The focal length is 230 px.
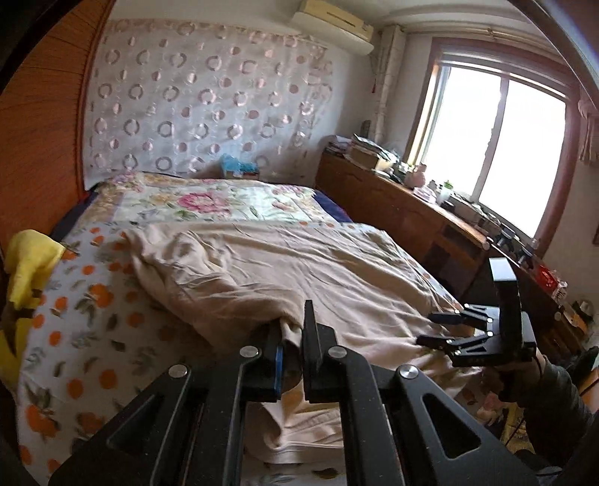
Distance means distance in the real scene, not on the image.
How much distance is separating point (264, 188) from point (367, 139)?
120.0cm

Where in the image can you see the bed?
(67,337)

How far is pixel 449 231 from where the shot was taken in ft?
3.661

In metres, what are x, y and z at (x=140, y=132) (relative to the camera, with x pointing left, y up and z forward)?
(1.177, 0.921, 1.326)

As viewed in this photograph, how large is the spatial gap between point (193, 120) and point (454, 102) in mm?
2115

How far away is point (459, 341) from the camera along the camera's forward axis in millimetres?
204

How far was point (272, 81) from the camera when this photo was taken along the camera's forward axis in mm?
1521

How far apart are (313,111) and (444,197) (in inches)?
51.84

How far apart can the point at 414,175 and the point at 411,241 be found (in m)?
0.537

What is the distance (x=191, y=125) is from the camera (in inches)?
58.71

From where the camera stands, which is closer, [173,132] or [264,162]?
[173,132]

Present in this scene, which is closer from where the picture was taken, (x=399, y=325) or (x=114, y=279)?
(x=114, y=279)

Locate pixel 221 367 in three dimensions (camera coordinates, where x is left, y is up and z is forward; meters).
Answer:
(0.024, -0.038, 0.067)

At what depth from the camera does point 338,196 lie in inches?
75.66

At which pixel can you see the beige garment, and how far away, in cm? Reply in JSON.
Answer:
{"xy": [281, 269], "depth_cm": 30.2}

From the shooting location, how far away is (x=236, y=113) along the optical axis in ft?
5.242

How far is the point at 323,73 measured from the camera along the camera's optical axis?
5.256 feet

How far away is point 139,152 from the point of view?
1.410m

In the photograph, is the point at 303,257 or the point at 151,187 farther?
the point at 151,187

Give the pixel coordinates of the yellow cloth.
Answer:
(28, 262)
